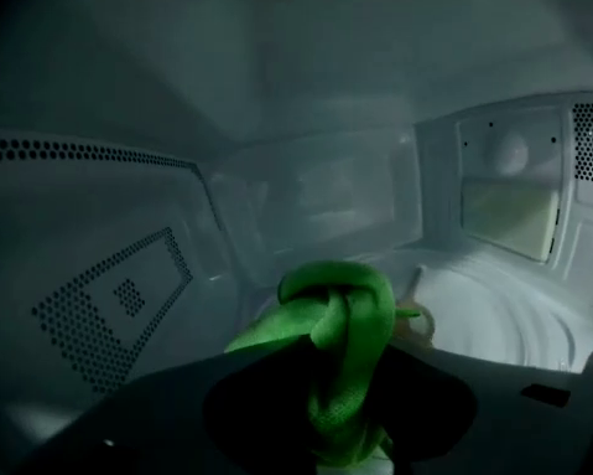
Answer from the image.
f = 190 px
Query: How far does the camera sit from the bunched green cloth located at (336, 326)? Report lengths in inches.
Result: I'd estimate 3.3 inches.
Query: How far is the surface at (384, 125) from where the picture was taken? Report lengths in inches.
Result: Roughly 8.0 inches.
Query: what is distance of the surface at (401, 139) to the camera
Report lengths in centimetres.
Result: The camera is 21.8 centimetres from the surface at (401, 139).
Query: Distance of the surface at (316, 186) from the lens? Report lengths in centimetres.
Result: Estimated at 23.3 centimetres.
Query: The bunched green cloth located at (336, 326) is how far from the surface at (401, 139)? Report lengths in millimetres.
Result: Close to 259 millimetres.
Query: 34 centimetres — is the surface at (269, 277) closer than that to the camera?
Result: yes
